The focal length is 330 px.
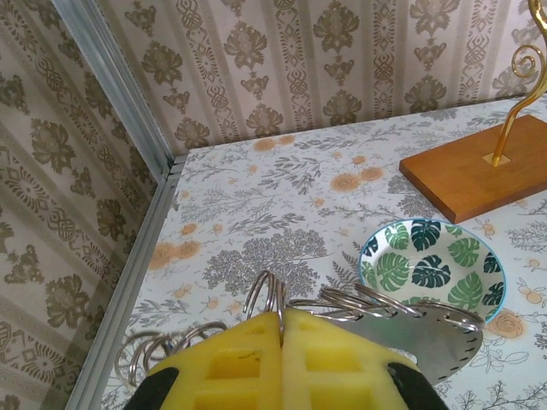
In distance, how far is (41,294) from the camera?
37.3cm

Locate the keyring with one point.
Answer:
(431,337)

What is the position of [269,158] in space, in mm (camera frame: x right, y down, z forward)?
(-12, -80, 568)

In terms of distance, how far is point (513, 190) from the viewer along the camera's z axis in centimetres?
39.2

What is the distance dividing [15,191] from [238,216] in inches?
10.28

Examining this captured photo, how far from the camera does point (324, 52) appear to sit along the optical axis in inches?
20.67

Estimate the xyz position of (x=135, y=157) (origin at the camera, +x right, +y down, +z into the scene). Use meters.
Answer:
(-0.256, -0.087, 0.602)

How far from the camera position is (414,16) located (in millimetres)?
486

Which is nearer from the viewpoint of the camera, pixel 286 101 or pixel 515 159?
pixel 515 159

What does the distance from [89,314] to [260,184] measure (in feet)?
0.982

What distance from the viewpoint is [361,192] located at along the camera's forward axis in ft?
1.525

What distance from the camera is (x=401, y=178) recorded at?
468 mm

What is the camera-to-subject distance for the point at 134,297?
42.5 cm

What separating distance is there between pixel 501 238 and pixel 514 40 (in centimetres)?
33.9

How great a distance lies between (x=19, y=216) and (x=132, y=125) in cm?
27.4

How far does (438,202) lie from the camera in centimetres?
41.0

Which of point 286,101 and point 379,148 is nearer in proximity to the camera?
point 379,148

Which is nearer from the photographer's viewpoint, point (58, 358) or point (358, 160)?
point (58, 358)
